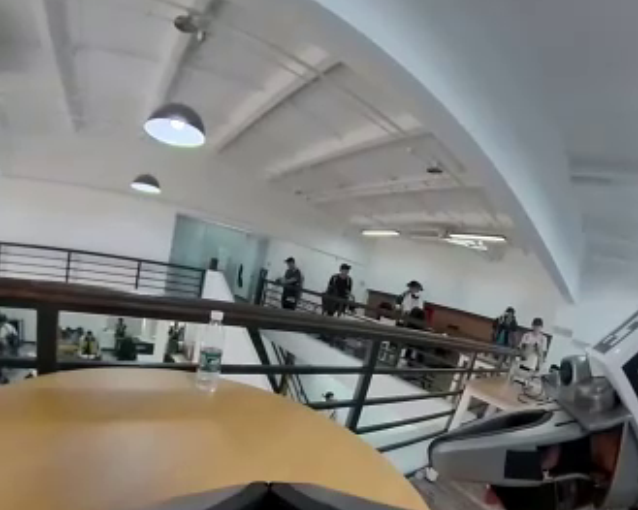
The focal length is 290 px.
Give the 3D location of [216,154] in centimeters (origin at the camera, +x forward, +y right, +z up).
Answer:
(612.9, -210.1, 223.2)

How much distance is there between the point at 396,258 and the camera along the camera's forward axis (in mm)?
7314

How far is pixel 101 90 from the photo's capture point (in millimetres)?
3652

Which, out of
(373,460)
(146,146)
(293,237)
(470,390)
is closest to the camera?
(373,460)

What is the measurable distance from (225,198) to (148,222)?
176.6cm

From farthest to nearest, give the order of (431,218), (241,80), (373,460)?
(431,218) > (241,80) > (373,460)

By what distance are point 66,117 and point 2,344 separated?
14.081 feet

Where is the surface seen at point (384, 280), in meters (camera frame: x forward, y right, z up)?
(7.157, 1.593, -0.572)

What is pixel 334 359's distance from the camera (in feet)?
14.429

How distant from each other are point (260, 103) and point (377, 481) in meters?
4.953

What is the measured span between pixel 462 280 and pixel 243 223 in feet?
16.464

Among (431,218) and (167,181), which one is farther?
(431,218)

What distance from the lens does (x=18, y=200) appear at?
3914mm

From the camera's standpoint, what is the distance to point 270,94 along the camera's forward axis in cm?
421.6

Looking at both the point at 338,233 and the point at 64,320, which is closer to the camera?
the point at 64,320

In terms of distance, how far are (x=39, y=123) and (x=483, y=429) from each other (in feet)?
22.308

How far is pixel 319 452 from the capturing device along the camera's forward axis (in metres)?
0.536

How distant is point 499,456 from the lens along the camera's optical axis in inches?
5.56

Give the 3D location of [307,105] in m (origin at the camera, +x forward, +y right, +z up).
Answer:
(4.289, -0.117, 2.179)

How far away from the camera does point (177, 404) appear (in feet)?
1.890

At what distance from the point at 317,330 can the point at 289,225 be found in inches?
246.71

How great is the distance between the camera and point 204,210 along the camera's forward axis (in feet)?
20.370

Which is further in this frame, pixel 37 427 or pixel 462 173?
pixel 462 173
